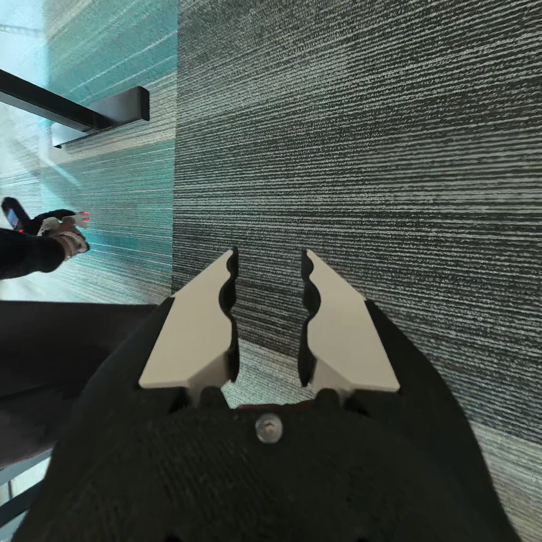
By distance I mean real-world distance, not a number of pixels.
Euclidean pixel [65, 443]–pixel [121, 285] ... 0.834 meters
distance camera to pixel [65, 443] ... 0.051 meters
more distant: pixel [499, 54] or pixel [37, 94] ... pixel [37, 94]
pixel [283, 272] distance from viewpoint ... 0.447 meters
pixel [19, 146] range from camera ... 1.127 meters
